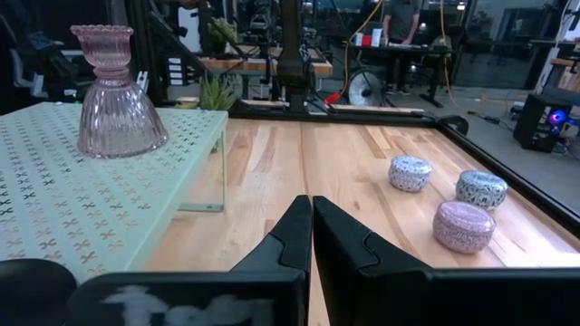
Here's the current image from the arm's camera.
Not the length, the width: how wide is the short round patterned holder at pixel (410, 170)? (in centimeters) Number only. Answer: 6
What distance separates the short round patterned holder at pixel (410, 170) from the camera? (in centimeters) Number only. Answer: 45
Camera-to-lilac round holder at pixel (464, 225) range? (in centimeters) Number only. Answer: 33
